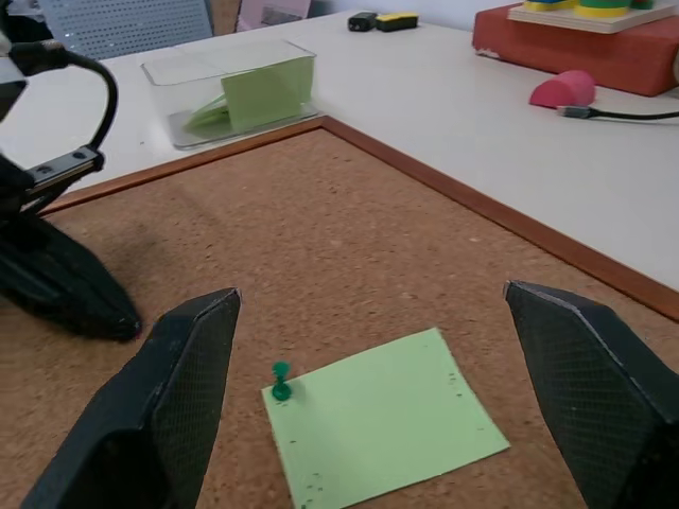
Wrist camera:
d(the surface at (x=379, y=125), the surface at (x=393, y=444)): 0.320 metres
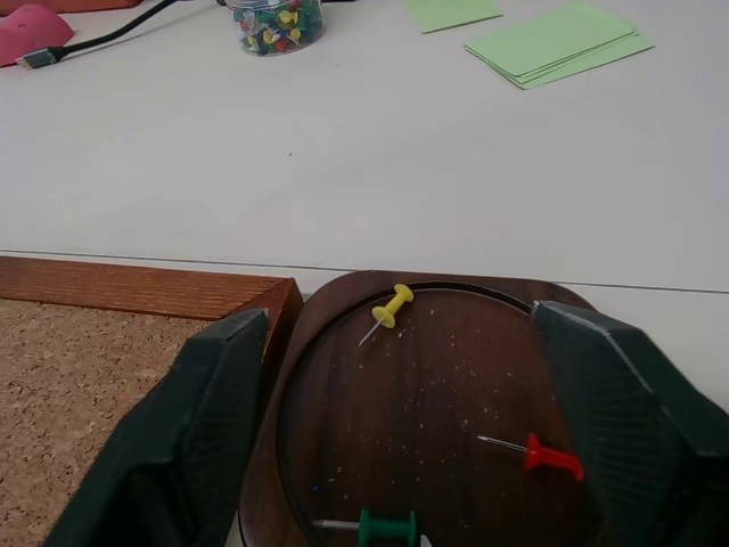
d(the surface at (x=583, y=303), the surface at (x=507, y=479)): 0.057 metres
